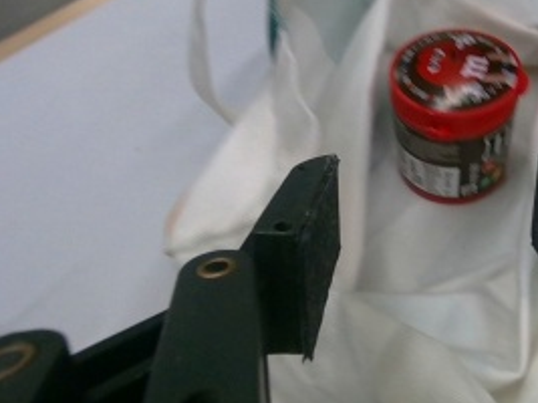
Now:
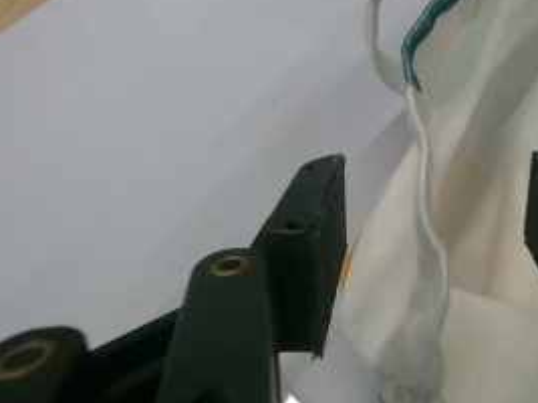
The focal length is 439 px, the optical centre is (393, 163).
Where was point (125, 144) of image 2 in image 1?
[0, 200]
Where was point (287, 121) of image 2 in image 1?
[146, 167]
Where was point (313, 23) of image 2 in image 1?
[179, 91]
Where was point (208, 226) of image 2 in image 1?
[63, 258]
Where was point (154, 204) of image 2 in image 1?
[16, 246]
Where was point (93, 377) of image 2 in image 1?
on the gripper
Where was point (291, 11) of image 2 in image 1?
[162, 84]
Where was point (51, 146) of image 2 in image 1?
out of view
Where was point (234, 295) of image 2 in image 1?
on the gripper
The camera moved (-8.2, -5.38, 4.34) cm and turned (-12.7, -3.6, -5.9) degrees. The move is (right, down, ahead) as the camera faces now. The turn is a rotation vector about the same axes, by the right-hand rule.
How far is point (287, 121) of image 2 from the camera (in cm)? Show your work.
Match in image 1: (146, 167)
Lens distortion: small
With the camera's turn undone = (146, 167) rotated by (12.7, 3.6, 5.9) degrees = (181, 46)
Disparity in x = 181 - 287 = -106 px
Pixels from centre = 181 - 393 = -212 px
Depth = (focal length * move right - pixels from centre * move ahead) / disparity = (439 * (-8.2) - (-212) * 4.34) / (-106) = (-3599.8 - (-920.08)) / (-106) = -2679.72 / (-106) = 25.3 cm
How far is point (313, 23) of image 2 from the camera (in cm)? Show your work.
Match in image 1: (179, 91)
Lens distortion: small
With the camera's turn undone = (179, 91) rotated by (12.7, 3.6, 5.9) degrees = (213, -32)
Disparity in x = 213 - 313 = -100 px
Pixels from centre = 213 - 393 = -180 px
Depth = (focal length * move right - pixels from centre * move ahead) / disparity = (439 * (-8.2) - (-180) * 4.34) / (-100) = (-3599.8 - (-781.2)) / (-100) = -2818.6 / (-100) = 28.2 cm
